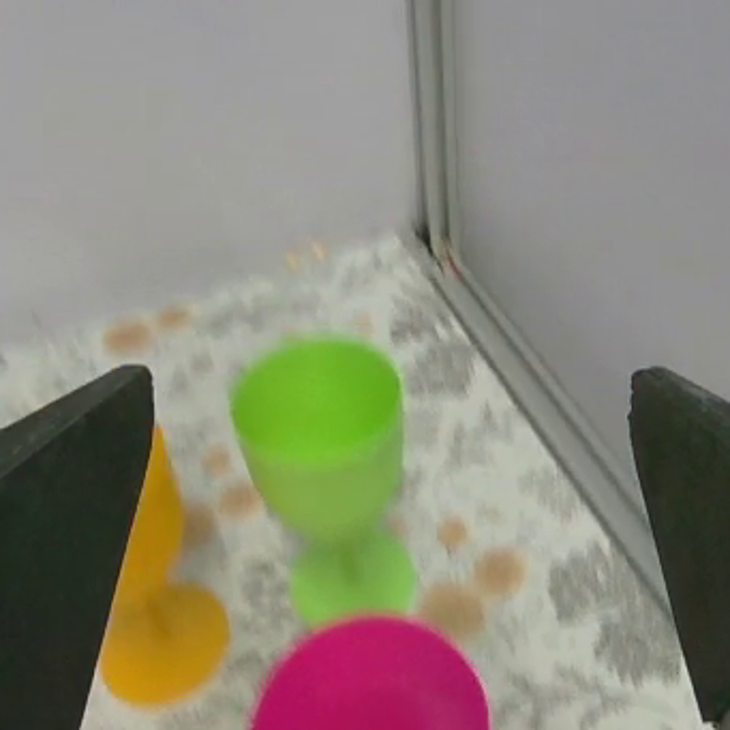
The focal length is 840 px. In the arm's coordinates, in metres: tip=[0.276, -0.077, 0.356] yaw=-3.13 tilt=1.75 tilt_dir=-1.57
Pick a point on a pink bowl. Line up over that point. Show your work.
Pink bowl: at (373, 703)
Going straight down, the gripper lands: below the image
Gap right in the image ≈ -0.025 m
Gap up in the image ≈ 0.036 m
Image right, in the arm's axes = (cos(yaw), sin(yaw)) = (cos(-3.13), sin(-3.13)) = (-1.000, -0.012)
Image up, in the arm's axes = (-sin(yaw), cos(yaw)) = (0.012, -1.000)
Move = gap right × image right + gap up × image up = -0.025 × (-1.000, -0.012) + 0.036 × (0.012, -1.000) = (0.025, -0.036) m
Goal = tip + move = (0.276, -0.077) + (0.025, -0.036) = (0.301, -0.113) m
Distance to move = √(0.025² + (-0.036)²) = 0.044 m
Lined up before the move (within 0.02 m)? 0.044 ≥ 0.02, so no
